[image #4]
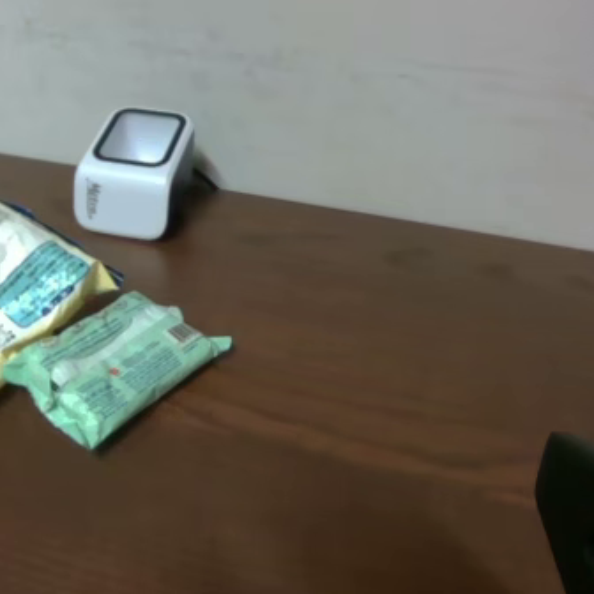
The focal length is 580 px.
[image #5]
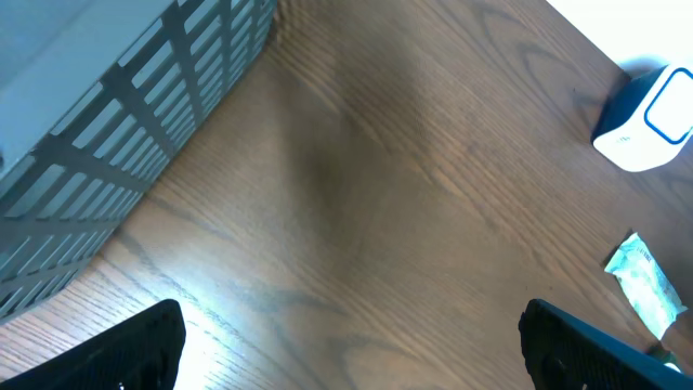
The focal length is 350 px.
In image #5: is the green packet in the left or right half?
Right.
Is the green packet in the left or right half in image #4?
Left.
